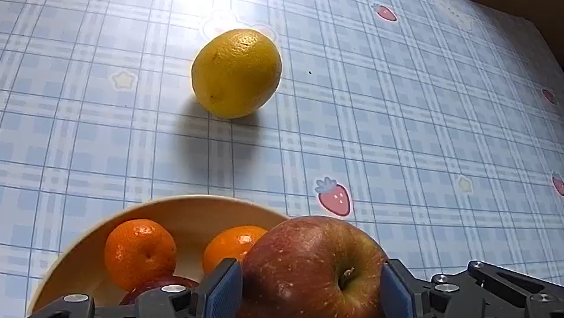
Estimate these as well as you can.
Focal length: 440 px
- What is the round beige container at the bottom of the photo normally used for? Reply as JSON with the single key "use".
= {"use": "holding food such as fruit"}
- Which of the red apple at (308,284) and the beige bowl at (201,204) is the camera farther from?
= beige bowl
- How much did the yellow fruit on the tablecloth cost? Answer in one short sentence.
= I can't tell its price from the photo.
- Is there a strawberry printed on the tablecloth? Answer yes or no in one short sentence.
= Yes, the tablecloth has a strawberry printed on it.
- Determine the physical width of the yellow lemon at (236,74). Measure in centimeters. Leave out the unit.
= 5.7
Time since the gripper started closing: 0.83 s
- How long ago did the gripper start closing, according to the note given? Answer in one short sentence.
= The gripper started closing 0.83 s ago.
